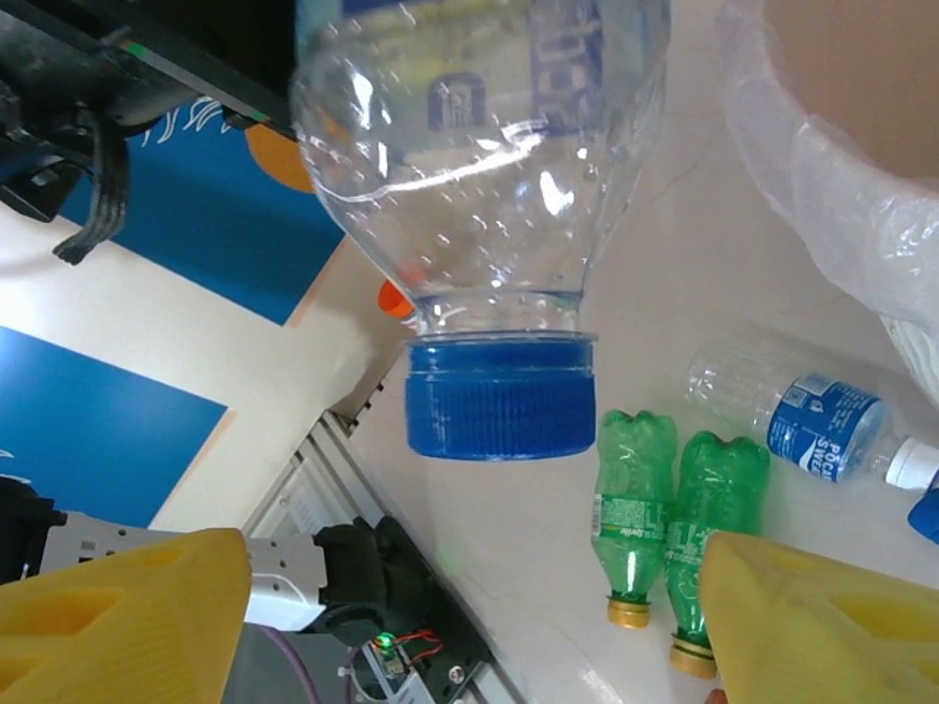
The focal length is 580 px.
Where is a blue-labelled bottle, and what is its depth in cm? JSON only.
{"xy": [477, 132], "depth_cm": 8.0}
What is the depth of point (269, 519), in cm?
79.0
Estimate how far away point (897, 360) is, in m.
0.404
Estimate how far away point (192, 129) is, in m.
0.564
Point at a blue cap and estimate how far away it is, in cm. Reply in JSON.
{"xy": [496, 396], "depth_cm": 8.5}
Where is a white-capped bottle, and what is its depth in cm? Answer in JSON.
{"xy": [816, 421], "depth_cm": 36.3}
